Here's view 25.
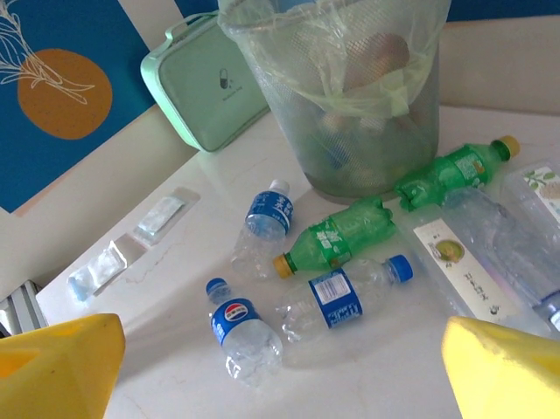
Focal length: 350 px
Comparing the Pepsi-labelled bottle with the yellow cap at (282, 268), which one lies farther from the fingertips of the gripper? yellow cap
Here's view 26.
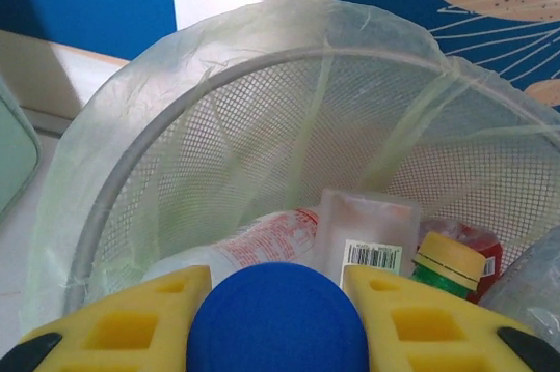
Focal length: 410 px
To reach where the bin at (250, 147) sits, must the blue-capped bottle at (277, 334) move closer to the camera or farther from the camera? farther
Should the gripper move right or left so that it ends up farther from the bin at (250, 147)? right
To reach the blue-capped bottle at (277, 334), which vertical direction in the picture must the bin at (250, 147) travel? down
